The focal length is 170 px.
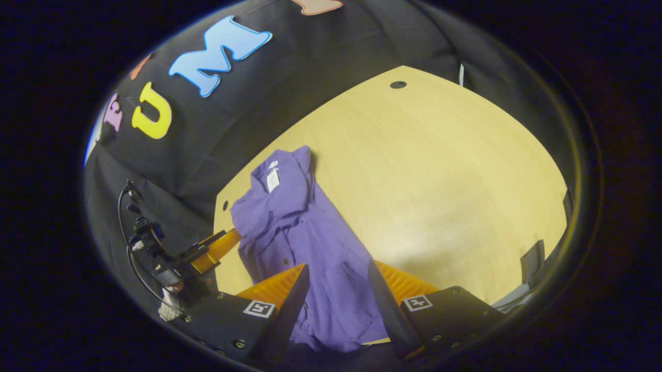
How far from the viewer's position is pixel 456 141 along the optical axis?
24.0 cm

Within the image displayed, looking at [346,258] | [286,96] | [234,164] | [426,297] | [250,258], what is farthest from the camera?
[234,164]

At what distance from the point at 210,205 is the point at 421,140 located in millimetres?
1216

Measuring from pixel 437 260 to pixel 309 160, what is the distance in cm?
35.2

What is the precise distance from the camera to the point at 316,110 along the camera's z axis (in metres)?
0.565

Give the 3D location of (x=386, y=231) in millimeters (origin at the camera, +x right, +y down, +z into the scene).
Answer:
(89, 76, 252)

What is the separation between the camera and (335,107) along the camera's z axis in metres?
0.506

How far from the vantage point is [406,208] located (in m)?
0.251

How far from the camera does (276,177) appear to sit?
1.598ft

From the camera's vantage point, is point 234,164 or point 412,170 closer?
point 412,170

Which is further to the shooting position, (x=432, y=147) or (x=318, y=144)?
(x=318, y=144)

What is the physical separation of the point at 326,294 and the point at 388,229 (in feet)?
0.548

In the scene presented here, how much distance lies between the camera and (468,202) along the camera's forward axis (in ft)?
0.633

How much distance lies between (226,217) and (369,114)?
724 mm

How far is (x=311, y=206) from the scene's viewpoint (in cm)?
33.3

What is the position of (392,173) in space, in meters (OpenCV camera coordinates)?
(0.113, -0.036, 0.294)

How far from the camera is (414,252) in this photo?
0.211 metres

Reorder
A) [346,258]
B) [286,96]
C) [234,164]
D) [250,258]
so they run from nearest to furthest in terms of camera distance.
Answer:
1. [346,258]
2. [250,258]
3. [286,96]
4. [234,164]

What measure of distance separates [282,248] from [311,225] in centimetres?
9.4

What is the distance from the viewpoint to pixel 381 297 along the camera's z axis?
91 mm

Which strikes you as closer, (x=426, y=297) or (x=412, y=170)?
(x=426, y=297)

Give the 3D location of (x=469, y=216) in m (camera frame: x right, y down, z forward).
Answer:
(0.209, 0.045, 0.184)

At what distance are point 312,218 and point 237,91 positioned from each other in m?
0.541
